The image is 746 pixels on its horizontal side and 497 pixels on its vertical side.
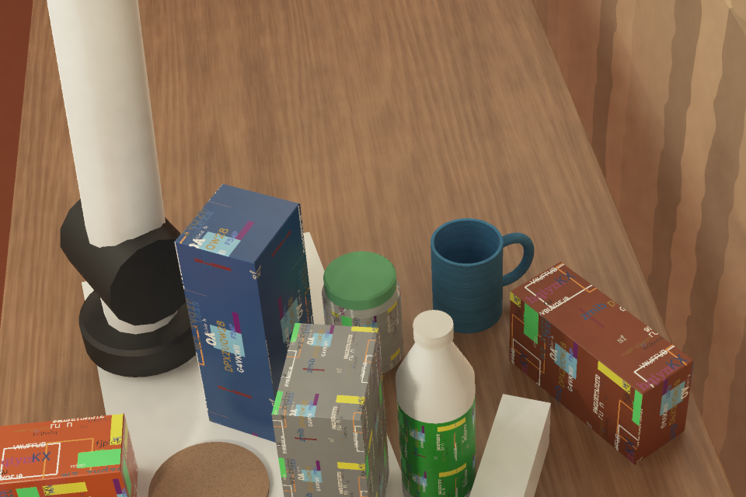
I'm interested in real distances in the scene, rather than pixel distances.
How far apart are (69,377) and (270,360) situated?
0.794 ft

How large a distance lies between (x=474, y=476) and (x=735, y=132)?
1.517ft

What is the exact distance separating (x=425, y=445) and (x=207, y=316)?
0.207 metres

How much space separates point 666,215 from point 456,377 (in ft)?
2.219

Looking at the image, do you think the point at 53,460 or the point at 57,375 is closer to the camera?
the point at 53,460

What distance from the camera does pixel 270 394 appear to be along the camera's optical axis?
1187mm

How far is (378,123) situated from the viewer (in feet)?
5.152

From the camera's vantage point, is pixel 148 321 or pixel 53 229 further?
pixel 53 229

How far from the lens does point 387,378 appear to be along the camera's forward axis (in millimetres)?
1280

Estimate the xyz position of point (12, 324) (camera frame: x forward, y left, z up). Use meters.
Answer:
(1.359, 0.346, -0.073)

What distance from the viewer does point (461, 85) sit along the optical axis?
5.303 ft

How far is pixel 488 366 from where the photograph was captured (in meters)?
1.285

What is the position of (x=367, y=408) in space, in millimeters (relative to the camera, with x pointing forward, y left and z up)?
(1044, 4, -118)

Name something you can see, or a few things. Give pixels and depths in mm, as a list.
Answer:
- mug [476, 281]: 1275 mm
- jar [366, 300]: 1215 mm

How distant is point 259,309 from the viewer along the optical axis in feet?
3.676

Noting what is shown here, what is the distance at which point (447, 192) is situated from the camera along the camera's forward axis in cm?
147.4

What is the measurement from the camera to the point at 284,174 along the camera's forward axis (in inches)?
59.52
